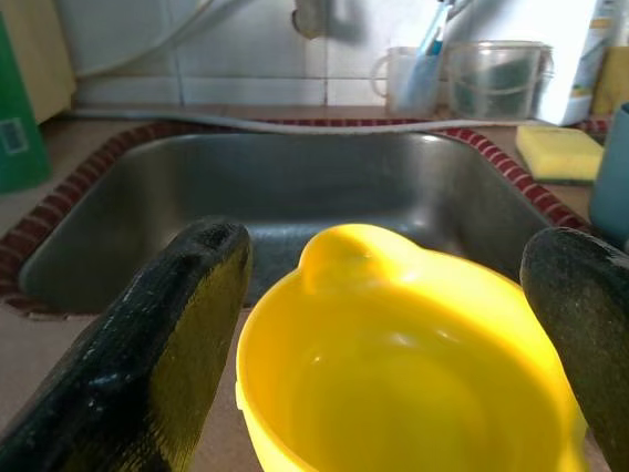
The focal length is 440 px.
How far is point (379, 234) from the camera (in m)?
0.205
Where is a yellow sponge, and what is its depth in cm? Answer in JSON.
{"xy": [559, 155], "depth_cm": 41.5}
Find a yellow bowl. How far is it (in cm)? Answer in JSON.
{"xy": [392, 356], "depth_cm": 18.3}
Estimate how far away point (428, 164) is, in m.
0.568
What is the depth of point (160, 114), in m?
0.522
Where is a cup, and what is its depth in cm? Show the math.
Position in the image: (410, 94)
Edges: (400, 114), (407, 47)
Size in the image = √((407 − 400)² + (114 − 47)²) = 67 px
Physical size ≈ 8.4 cm
Depth = focal length × physical size ÷ size in the image = 440 × 8.4 ÷ 67 = 55.2 cm
